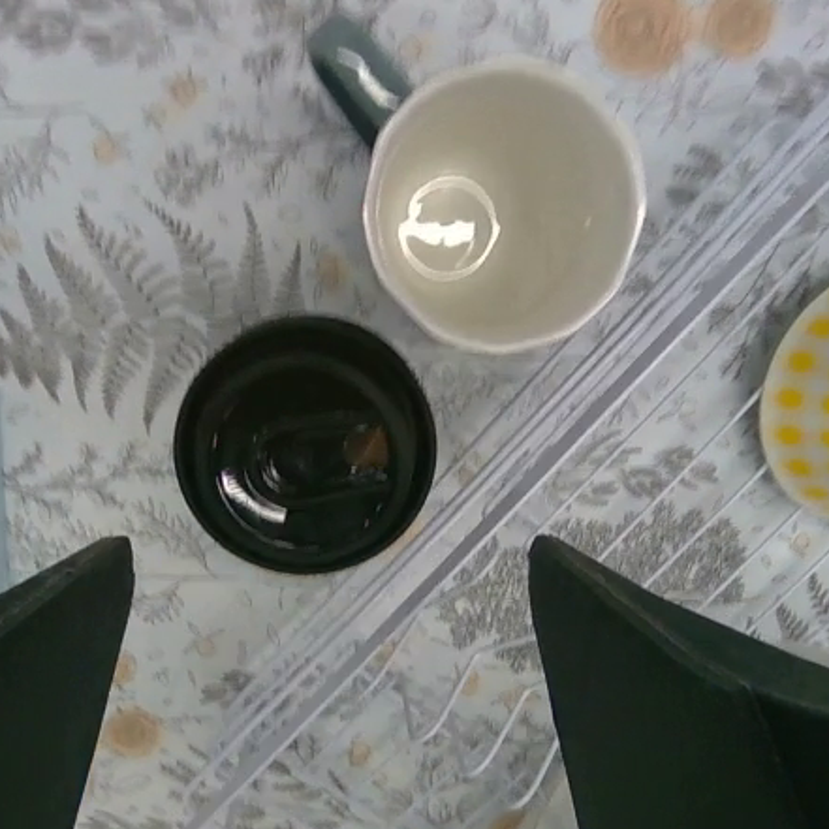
> Let me know whether the takeout coffee exceeds 0.05 m in width.
A) Yes B) No
A) Yes
> What is the distance between the camera and the takeout coffee?
A) 0.980 m B) 1.981 m C) 0.485 m D) 0.240 m
D) 0.240 m
